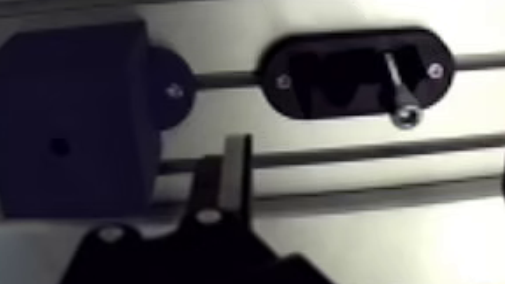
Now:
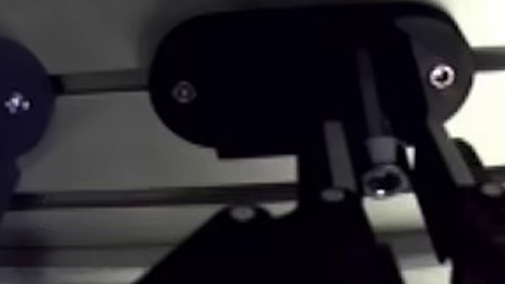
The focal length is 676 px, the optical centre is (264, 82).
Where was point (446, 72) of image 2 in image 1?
[438, 68]
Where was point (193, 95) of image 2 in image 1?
[290, 83]
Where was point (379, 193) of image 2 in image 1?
[406, 125]
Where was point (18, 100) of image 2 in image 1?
[174, 89]
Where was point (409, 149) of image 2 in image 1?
[419, 102]
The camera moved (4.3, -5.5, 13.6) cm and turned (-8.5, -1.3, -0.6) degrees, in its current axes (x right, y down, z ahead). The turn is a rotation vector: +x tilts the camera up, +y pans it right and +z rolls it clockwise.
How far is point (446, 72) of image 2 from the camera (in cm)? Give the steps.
Same point in image 1: (438, 68)
Lens distortion: too large to triangulate
Depth ≈ 20.9 cm
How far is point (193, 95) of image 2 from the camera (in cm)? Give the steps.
Same point in image 1: (290, 83)
Lens distortion: small
Without the rotation = (290, 83) rotated by (8.5, 1.3, 0.6) degrees = (306, -18)
Disparity in x = 306 − 193 = 113 px
Pixels from centre = 306 − 264 = 42 px
Depth = (focal length × move right − pixels from centre × move ahead) / disparity = (676 × 4.3 − 42 × 13.6) / 113 = (2906.8 − 571.2) / 113 = 2335.6 / 113 = 20.7 cm
